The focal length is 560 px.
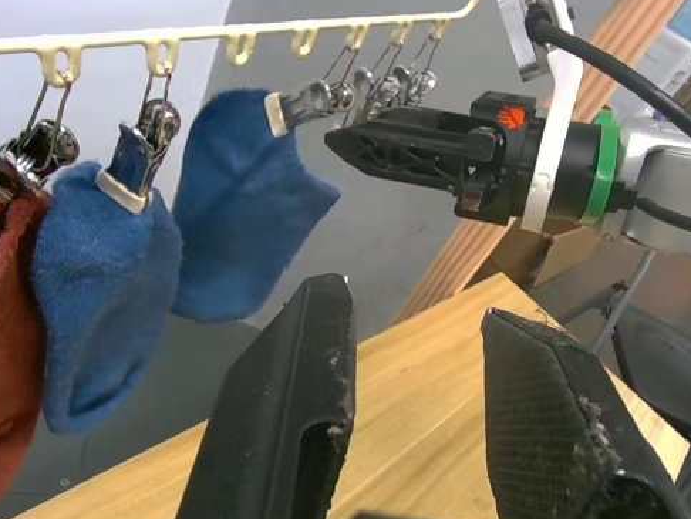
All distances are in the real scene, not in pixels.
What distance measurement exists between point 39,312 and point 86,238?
0.040 meters

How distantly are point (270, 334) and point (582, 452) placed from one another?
0.137ft

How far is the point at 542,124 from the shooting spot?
250 millimetres

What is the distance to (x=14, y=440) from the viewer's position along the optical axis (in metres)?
0.230

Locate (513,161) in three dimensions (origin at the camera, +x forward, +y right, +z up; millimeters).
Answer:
(250, 75, 44)

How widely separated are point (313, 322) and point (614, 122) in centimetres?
22.5

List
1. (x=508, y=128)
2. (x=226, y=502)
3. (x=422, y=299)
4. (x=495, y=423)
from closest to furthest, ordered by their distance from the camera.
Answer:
(x=226, y=502)
(x=495, y=423)
(x=508, y=128)
(x=422, y=299)

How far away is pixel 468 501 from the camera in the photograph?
0.433m

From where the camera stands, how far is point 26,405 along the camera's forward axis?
0.752 ft

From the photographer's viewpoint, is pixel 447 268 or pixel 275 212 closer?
pixel 275 212

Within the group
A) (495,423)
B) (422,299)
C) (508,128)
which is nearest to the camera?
(495,423)

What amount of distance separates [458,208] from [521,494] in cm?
20.4

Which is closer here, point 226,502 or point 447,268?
point 226,502

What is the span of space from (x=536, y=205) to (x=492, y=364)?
17.5cm

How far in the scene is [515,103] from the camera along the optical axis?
0.859 feet

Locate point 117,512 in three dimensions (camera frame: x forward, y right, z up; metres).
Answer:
(0.365, -0.149, -0.165)

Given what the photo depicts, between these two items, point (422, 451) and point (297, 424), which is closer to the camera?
point (297, 424)

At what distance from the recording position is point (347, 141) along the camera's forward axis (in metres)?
0.273

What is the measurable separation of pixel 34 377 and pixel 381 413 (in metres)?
0.313

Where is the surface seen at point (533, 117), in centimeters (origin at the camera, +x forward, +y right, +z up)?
(25.6, 8.6, 6.5)

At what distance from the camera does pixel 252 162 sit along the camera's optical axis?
0.280 m

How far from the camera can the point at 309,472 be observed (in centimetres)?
6.4

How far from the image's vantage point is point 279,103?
259 mm
